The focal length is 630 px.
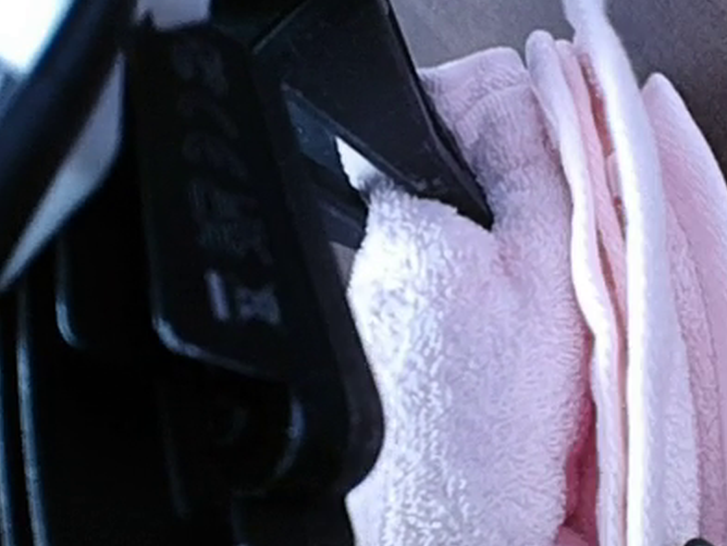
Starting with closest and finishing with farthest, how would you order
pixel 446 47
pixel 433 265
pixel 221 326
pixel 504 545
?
pixel 221 326, pixel 504 545, pixel 433 265, pixel 446 47

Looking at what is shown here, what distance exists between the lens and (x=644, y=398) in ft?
0.313

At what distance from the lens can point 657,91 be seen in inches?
4.87

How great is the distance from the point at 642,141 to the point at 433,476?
7.4 cm

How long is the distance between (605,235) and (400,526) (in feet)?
0.221

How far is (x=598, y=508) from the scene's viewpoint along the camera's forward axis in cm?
9.7

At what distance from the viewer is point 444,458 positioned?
0.318 feet

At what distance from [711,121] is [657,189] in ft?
0.104

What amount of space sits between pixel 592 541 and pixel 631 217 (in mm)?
59

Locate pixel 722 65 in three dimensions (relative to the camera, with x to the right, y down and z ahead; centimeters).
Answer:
(8.1, -4.7, 12.0)

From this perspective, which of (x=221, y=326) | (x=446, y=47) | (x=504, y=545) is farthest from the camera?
(x=446, y=47)

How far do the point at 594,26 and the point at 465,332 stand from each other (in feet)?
0.255

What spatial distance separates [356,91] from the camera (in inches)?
4.03

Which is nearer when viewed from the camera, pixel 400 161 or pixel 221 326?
pixel 221 326

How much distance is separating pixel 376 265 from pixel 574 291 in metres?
0.039

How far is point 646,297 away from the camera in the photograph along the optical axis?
0.332 feet

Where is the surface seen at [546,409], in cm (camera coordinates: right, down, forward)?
(3.2, 2.4, 10.5)

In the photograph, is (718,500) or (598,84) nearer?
(718,500)

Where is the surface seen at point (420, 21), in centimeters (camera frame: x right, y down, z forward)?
(2.2, -9.9, 23.4)

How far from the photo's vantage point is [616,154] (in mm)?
116

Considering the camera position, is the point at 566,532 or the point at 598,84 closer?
the point at 566,532

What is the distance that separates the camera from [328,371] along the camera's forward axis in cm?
4.1

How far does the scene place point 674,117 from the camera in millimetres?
120
